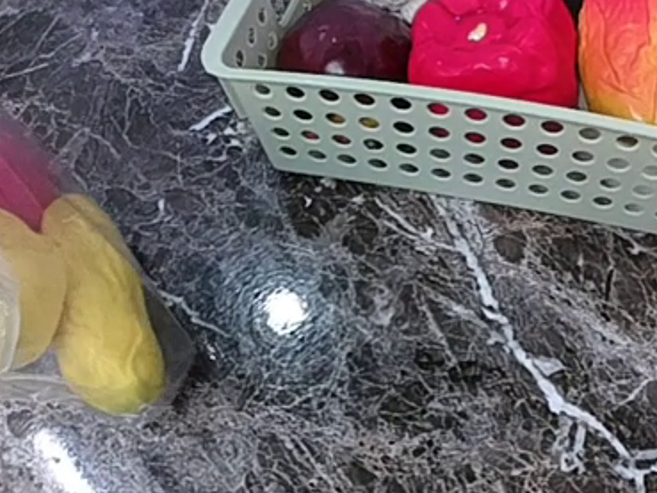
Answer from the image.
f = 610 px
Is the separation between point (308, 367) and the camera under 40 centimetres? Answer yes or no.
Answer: Yes.
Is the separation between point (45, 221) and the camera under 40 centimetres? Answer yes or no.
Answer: Yes.
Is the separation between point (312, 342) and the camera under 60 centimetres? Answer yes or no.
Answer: Yes.
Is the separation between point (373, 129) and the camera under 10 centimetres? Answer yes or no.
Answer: No.
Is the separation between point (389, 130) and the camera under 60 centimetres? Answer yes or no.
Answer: Yes.
